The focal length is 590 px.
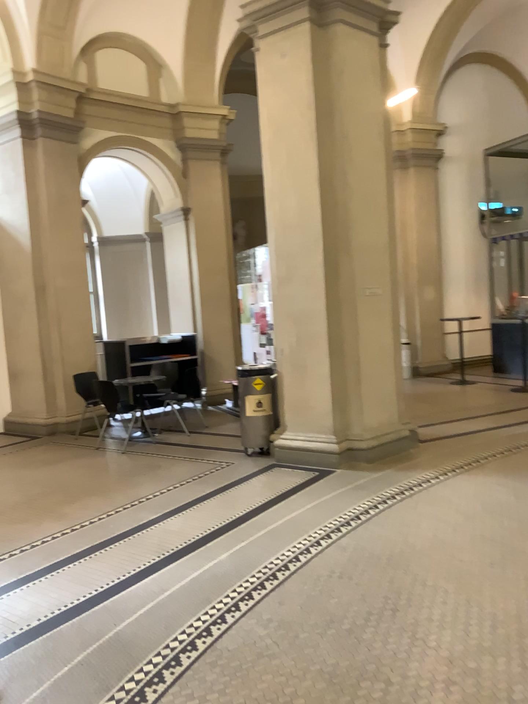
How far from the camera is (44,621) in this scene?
293 cm

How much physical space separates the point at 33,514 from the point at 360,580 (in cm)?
271

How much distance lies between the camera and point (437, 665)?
2383 millimetres

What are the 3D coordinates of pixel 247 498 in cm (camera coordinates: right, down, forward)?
(-14, 116, 464)

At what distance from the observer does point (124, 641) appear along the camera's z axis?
2.71 meters

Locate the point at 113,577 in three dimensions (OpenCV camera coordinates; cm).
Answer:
(-87, 130, 338)

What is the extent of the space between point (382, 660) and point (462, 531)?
1475 millimetres

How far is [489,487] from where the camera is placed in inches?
176

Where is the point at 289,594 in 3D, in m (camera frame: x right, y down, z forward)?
(0.12, 1.26, 3.04)

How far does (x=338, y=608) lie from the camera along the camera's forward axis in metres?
2.88

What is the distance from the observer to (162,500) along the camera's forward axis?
470 centimetres

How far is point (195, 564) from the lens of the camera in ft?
11.5

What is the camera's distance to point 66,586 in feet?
10.9

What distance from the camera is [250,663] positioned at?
2.48 metres
